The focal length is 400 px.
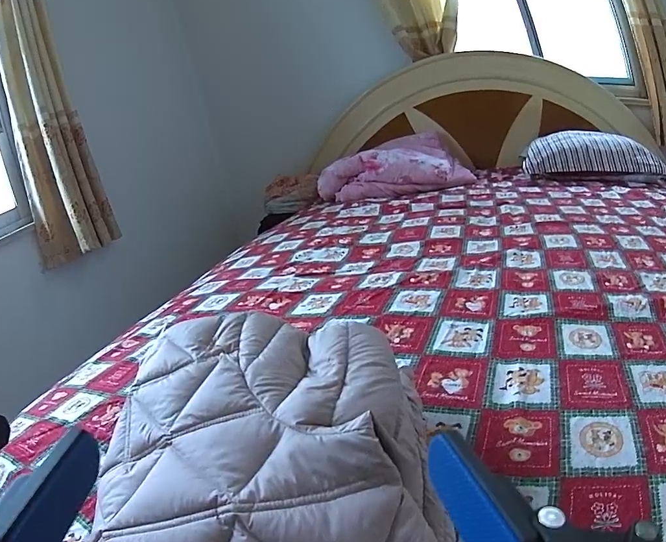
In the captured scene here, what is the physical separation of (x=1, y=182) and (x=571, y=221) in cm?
167.3

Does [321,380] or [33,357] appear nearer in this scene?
[321,380]

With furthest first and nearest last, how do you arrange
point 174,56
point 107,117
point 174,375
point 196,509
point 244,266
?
1. point 174,56
2. point 107,117
3. point 244,266
4. point 174,375
5. point 196,509

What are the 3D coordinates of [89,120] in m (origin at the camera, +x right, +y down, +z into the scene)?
(-0.901, -0.621, 1.253)

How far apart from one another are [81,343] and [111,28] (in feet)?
4.46

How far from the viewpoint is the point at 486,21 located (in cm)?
132.9

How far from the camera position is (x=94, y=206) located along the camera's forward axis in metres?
1.22

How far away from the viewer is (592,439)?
0.884 feet

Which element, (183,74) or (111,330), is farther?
(183,74)

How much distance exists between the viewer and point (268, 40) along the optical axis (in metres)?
1.62

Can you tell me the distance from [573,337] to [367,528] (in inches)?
14.39

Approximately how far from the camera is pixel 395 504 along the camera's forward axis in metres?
0.18

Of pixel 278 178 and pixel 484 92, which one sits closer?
pixel 484 92

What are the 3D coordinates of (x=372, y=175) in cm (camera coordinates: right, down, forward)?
(13.9, -32.1, 131.3)

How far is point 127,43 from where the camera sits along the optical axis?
138.6 centimetres

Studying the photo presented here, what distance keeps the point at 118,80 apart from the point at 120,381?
1429mm

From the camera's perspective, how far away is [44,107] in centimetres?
99.5

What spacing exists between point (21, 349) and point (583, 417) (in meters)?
1.45

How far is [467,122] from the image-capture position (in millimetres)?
1450

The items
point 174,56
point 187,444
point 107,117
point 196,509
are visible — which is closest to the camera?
point 196,509

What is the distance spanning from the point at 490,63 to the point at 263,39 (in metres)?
1.01

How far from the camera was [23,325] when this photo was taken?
1.02 metres

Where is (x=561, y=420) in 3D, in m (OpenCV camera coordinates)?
(0.216, 0.124, 0.301)
